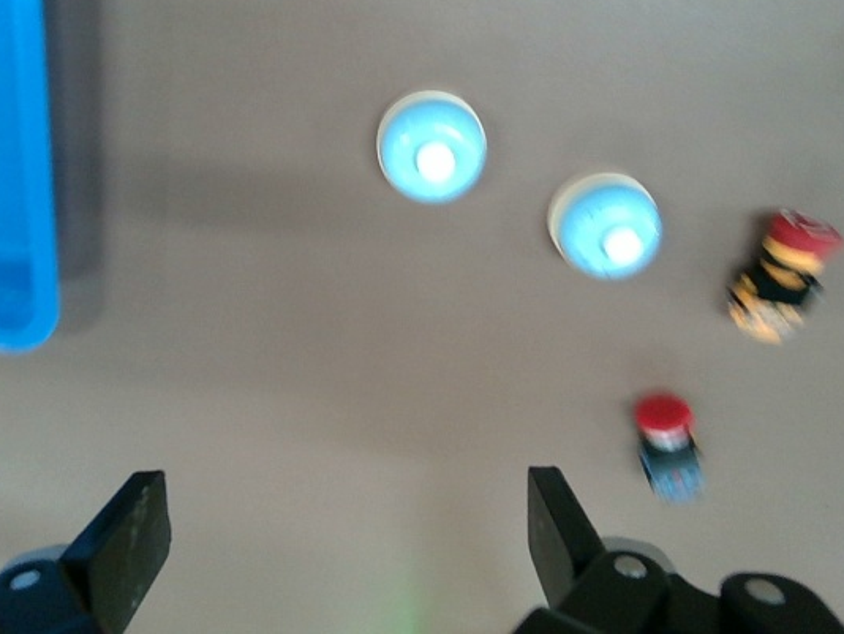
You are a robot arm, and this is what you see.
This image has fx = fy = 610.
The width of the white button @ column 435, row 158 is 23 millimetres.
